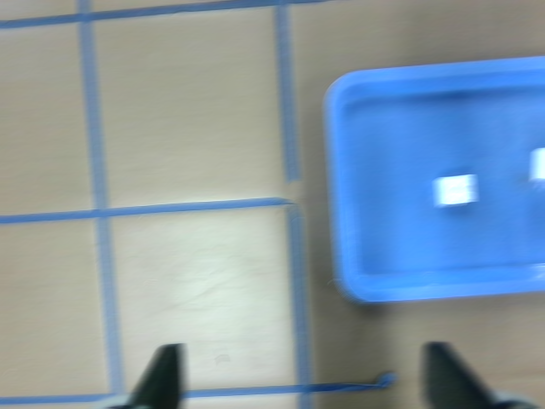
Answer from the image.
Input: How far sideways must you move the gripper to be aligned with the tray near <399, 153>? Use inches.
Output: Right by 5.4 in
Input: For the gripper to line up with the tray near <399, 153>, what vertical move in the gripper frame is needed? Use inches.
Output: Up by 3.3 in
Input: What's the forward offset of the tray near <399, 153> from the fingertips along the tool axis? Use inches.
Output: 13.1 in
